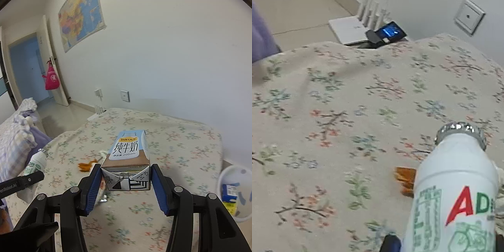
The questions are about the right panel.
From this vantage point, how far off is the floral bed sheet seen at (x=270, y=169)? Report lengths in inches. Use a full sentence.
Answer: In this image, the depth of the floral bed sheet seen at (x=270, y=169) is roughly 10.6 in.
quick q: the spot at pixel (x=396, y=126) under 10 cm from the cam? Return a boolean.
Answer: false
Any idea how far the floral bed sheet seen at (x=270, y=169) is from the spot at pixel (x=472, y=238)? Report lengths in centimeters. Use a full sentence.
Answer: As the crow flies, the floral bed sheet seen at (x=270, y=169) to the spot at pixel (x=472, y=238) is 22.9 cm.
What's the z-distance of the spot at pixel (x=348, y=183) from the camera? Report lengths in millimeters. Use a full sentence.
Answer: From the viewpoint of this photo, the spot at pixel (x=348, y=183) is 277 mm away.
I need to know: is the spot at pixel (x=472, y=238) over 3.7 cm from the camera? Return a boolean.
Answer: true
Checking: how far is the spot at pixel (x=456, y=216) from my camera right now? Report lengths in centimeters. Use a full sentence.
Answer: Looking through the camera, the spot at pixel (x=456, y=216) is about 9.4 cm away.
